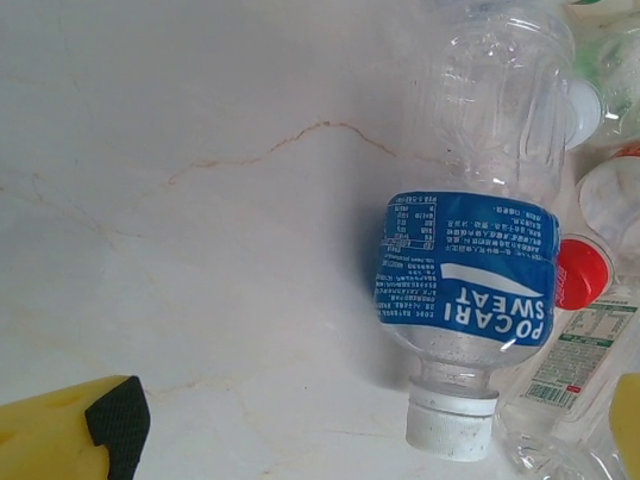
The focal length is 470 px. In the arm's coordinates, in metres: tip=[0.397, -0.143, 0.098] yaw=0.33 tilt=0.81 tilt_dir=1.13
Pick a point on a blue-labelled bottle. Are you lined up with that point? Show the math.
Blue-labelled bottle: pixel (468, 273)
Spot straight below the gripper: (238, 348)
Offset right in the picture ≈ 0.056 m
Offset up in the picture ≈ 0.024 m
Picture right, in the arm's axes = (cos(yaw), sin(yaw)) = (cos(0.33), sin(0.33)) = (0.946, 0.324)
Picture up, in the arm's axes = (-sin(yaw), cos(yaw)) = (-0.324, 0.946)
Move = offset right × picture right + offset up × picture up = 0.056 × (0.946, 0.324) + 0.024 × (-0.324, 0.946) = (0.045, 0.041) m
Goal = tip + move = (0.397, -0.143) + (0.045, 0.041) = (0.442, -0.102) m
Length of the move = √(0.045² + 0.041²) = 0.061 m
Lined up (within 0.02 m)? 0.061 ≥ 0.02, so no
